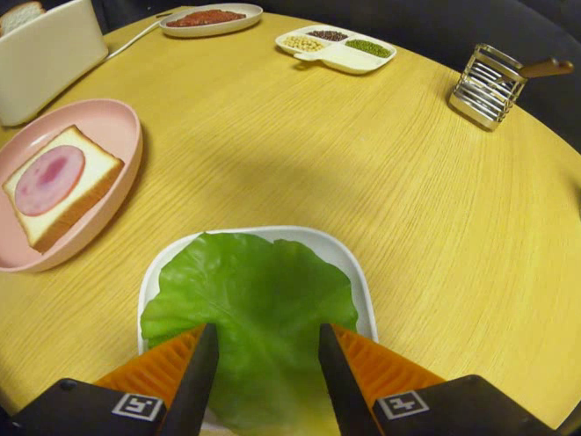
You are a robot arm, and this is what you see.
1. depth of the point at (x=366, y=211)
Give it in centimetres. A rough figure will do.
22 centimetres
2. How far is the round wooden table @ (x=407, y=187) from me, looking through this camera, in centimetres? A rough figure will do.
23 centimetres
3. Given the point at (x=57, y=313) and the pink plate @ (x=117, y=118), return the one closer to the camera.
The point at (x=57, y=313)
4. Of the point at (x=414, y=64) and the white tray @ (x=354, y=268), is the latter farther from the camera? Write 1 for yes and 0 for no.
0
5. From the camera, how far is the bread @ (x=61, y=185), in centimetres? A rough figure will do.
18 centimetres
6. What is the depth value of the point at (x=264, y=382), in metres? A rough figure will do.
0.13 metres
